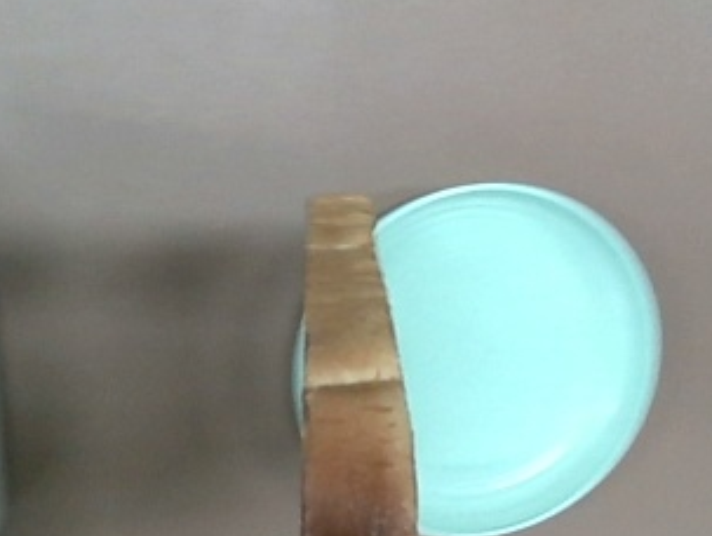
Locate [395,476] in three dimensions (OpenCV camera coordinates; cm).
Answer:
(0.6, 3.1, 13.7)

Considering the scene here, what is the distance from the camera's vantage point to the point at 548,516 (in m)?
0.513

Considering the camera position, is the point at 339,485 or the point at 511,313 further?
the point at 511,313

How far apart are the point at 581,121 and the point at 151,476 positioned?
0.300 meters

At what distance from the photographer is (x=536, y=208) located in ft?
1.591

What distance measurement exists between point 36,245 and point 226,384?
119mm

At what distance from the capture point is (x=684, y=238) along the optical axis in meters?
0.515

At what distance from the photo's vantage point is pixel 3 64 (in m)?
0.439

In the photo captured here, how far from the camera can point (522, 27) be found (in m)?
0.474

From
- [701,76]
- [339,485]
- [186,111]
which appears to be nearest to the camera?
[339,485]

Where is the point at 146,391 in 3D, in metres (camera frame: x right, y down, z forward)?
(-0.109, 0.064, 0.482)

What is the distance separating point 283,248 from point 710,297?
253 millimetres

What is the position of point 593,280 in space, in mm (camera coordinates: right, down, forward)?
(132, 7, 501)

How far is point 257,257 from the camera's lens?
1.566ft

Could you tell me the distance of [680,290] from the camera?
521mm

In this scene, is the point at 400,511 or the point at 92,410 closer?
the point at 400,511

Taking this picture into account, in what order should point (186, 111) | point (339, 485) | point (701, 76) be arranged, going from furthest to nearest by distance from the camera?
point (701, 76), point (186, 111), point (339, 485)

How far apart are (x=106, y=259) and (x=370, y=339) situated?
0.333 meters

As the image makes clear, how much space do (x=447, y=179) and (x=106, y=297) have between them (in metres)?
0.186

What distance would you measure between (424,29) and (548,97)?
7.7cm

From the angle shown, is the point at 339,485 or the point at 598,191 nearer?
the point at 339,485

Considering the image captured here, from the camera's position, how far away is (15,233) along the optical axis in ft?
1.494

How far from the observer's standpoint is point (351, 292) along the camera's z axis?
0.561 feet
